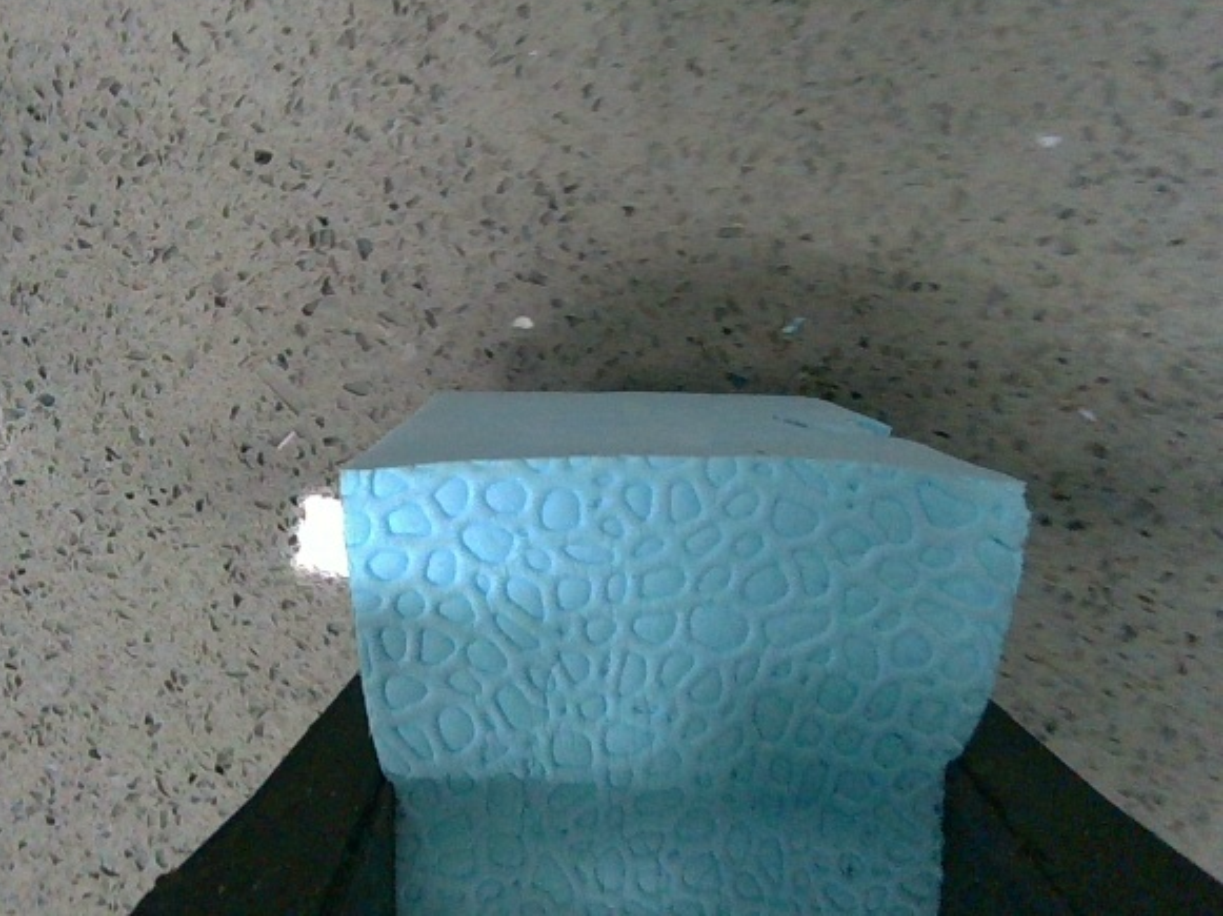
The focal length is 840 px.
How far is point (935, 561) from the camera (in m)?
0.067
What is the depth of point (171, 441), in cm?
14.6
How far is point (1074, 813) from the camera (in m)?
0.065
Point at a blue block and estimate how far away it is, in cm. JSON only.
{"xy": [683, 636], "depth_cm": 6.8}
